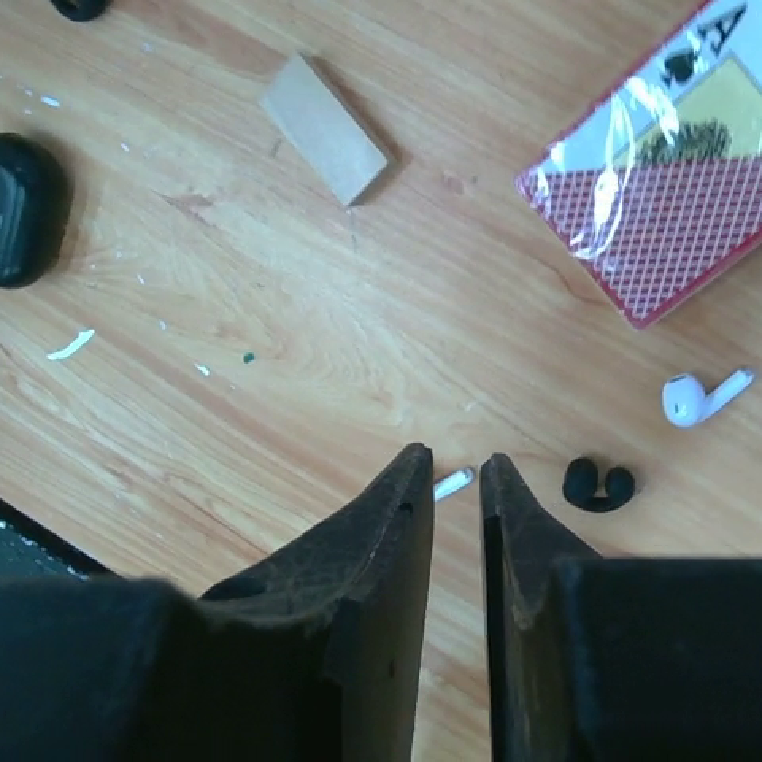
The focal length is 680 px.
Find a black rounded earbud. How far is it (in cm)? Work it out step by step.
Location: (584, 475)
Endpoints: (565, 479), (633, 496)
Size in pixels = √((633 - 565)² + (496 - 479)²) = 70 px
True size ≈ 2.6 cm
Distance from the camera = focal length · true size / size in pixels = 680 · 2.6 / 70 = 25.3 cm
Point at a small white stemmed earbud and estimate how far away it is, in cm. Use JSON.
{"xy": [692, 405], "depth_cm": 23.9}
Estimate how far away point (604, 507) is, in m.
0.26
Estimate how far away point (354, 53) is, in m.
0.24
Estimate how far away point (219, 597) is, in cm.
7.6
